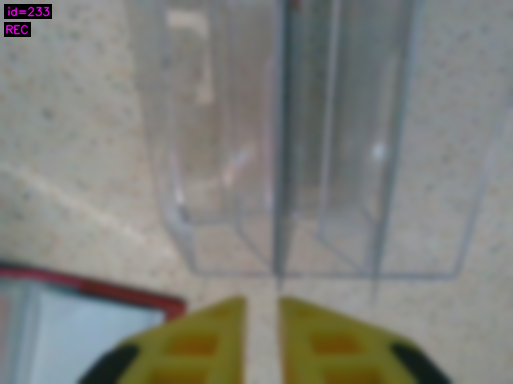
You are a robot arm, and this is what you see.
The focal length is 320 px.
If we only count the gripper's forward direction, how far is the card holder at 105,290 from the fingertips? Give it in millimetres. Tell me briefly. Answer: 60 mm or so.
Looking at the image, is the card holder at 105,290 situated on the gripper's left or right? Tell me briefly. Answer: It's left for the card holder at 105,290.
